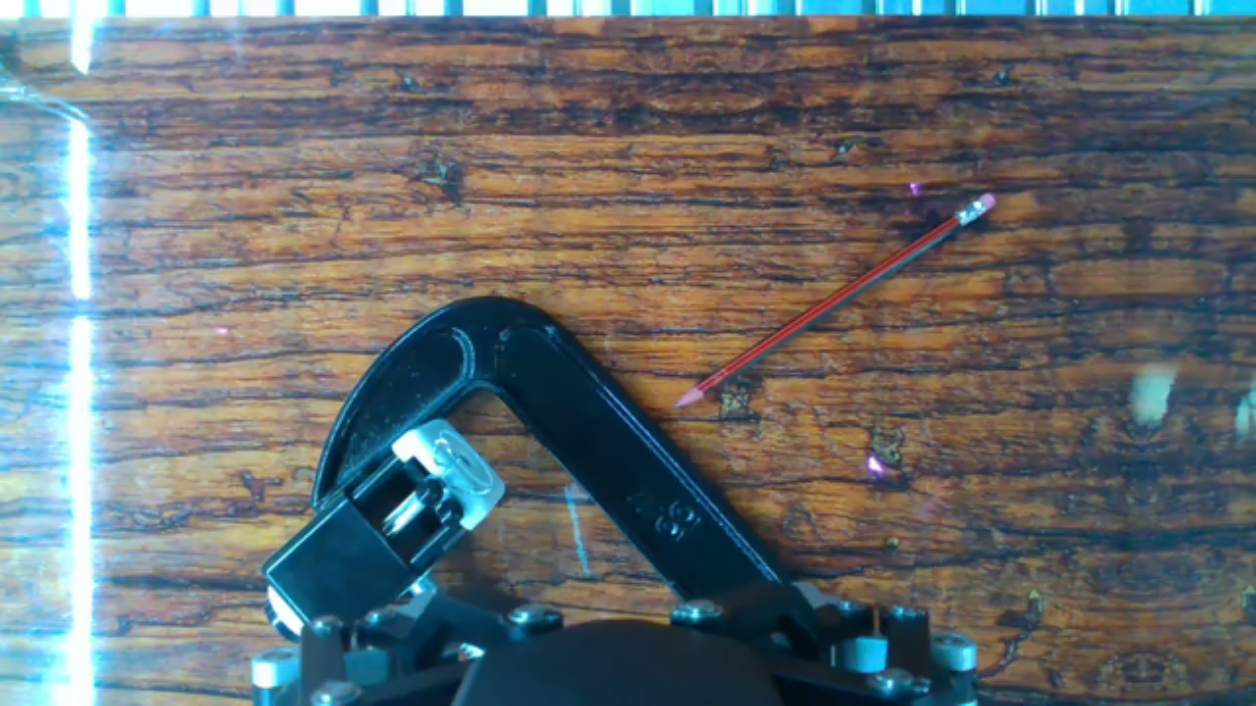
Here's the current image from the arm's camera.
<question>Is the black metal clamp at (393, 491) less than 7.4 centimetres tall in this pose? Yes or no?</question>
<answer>No.</answer>
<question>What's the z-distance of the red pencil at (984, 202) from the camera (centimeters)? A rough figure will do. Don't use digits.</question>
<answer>Forty-three centimetres.</answer>
